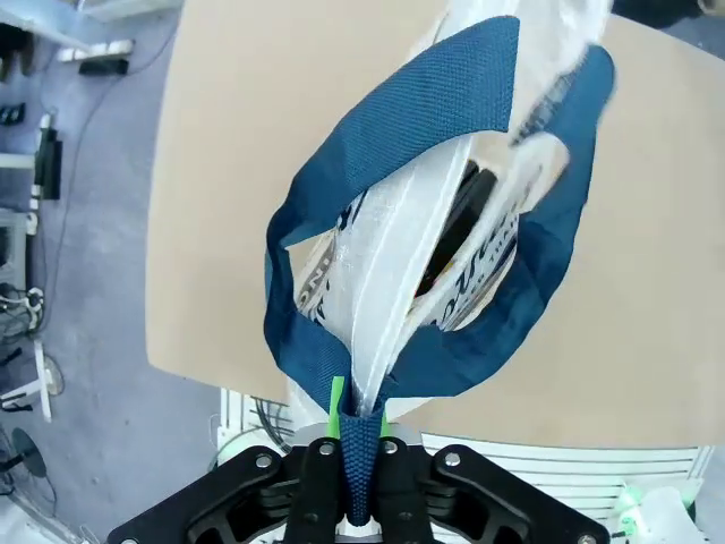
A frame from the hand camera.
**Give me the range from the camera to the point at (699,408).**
48.5 cm

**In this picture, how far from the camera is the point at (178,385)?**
172.6 cm

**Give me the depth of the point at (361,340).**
12.5 cm

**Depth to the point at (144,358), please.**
173.8 cm

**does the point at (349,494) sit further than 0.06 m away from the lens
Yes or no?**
Yes

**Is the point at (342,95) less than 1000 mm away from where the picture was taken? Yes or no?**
Yes

